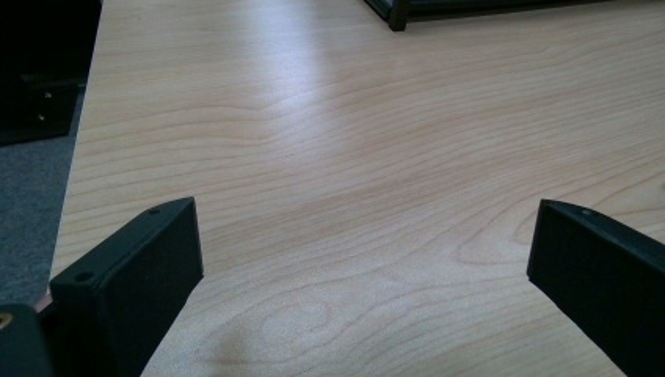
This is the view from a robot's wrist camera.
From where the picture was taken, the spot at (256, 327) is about five inches away.
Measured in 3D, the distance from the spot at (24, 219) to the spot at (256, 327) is forty-two inches.
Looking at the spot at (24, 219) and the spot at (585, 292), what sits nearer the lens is the spot at (585, 292).
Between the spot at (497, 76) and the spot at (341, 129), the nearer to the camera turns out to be the spot at (341, 129).
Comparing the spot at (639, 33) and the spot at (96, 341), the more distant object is the spot at (639, 33).
